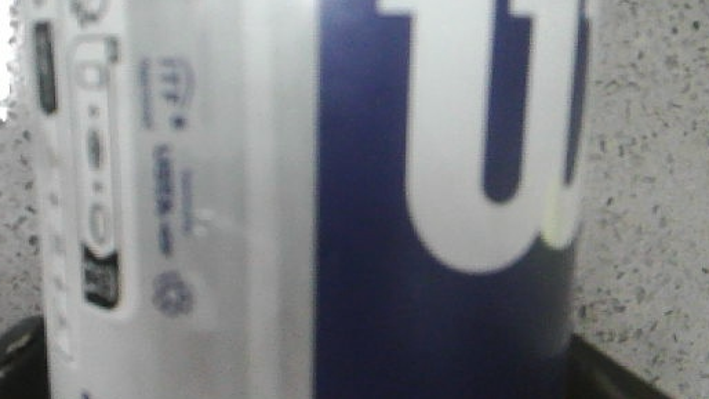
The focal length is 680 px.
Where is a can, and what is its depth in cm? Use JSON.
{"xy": [306, 75], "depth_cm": 6.0}
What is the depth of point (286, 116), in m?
0.061
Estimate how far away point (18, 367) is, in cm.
9.7
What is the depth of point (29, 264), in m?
0.128
